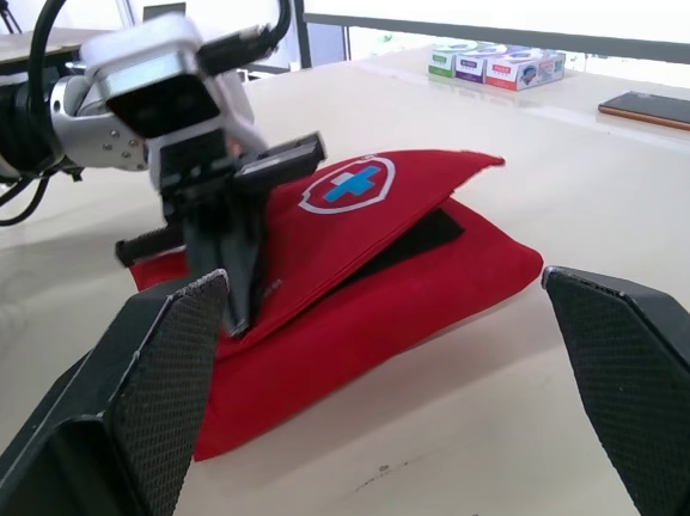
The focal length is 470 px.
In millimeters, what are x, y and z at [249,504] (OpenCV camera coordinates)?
(-37, 96, 179)

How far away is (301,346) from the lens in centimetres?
19.7

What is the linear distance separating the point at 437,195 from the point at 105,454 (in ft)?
0.603

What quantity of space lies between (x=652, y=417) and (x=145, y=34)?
8.47 inches

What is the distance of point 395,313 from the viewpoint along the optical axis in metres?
0.209

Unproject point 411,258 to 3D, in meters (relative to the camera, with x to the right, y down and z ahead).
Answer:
(0.033, 0.000, 0.229)

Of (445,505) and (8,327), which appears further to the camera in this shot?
(8,327)

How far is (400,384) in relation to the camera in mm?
221

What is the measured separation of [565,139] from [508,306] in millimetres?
276

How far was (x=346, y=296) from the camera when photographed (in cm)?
21.1

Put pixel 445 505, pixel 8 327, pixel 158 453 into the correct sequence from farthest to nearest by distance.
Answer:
pixel 8 327, pixel 445 505, pixel 158 453

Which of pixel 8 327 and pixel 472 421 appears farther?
pixel 8 327

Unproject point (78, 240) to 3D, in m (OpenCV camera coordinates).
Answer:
(-0.220, -0.015, 0.378)

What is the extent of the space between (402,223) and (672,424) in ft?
0.499

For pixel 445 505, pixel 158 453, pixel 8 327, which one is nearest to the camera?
pixel 158 453

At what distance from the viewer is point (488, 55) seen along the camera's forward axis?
63.8cm

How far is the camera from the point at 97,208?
423 millimetres

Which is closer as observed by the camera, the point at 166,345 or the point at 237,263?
the point at 166,345

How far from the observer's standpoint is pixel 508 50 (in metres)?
0.642

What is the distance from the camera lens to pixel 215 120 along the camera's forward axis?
0.223m

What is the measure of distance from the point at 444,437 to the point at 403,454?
19mm

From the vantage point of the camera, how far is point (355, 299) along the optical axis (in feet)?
0.687

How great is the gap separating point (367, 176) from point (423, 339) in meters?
0.091
